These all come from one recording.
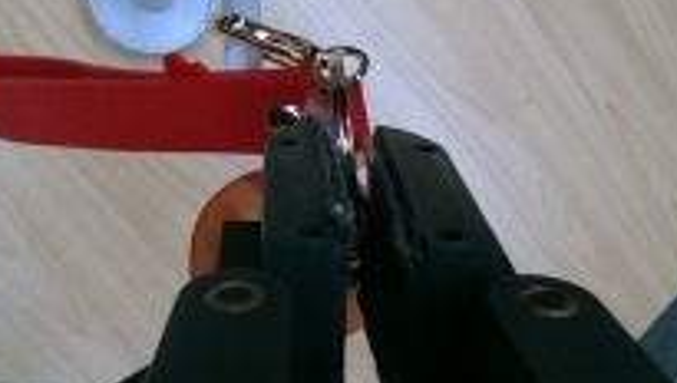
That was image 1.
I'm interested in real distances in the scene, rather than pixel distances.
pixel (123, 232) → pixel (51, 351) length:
64 mm
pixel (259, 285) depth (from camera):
74 mm
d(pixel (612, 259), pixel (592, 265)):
14 mm
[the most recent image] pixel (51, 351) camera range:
327 mm
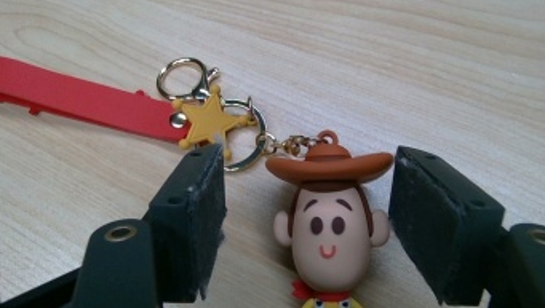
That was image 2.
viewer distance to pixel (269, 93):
151 mm
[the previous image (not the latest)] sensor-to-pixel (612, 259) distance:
436 mm
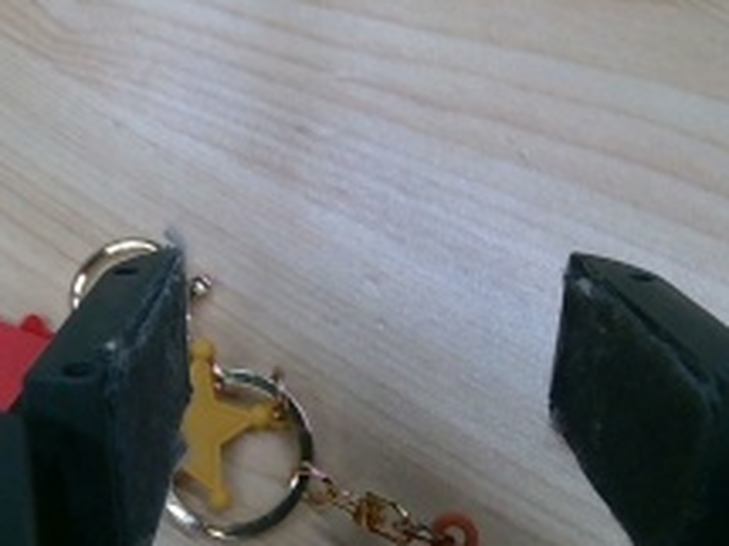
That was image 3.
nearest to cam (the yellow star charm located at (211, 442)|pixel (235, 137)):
the yellow star charm located at (211, 442)
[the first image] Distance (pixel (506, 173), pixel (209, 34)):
180 mm
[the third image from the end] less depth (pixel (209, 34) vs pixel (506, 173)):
pixel (209, 34)
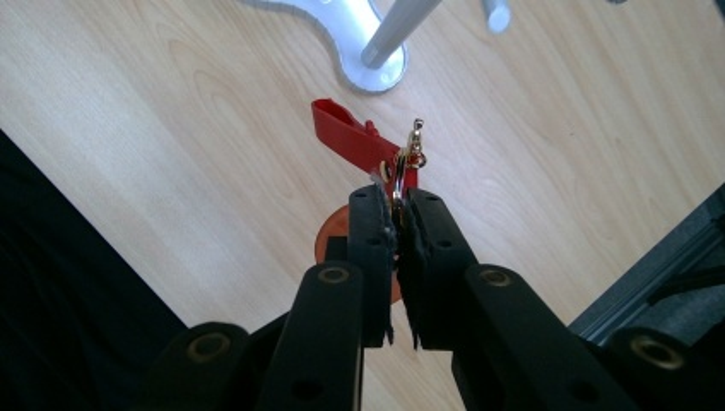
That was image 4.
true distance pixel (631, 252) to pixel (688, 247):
1239 mm
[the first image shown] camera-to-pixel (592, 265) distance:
431 mm
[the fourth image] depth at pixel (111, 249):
315 mm
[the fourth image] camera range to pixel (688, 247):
1288 mm
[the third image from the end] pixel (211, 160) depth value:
90 mm
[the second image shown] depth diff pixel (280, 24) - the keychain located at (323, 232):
68 mm
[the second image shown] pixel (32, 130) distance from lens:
152 mm
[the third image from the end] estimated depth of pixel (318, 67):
155 mm
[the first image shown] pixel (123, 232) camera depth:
334 mm
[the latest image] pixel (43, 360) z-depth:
314 mm
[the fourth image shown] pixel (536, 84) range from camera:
354 mm
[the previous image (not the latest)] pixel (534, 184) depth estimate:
159 mm
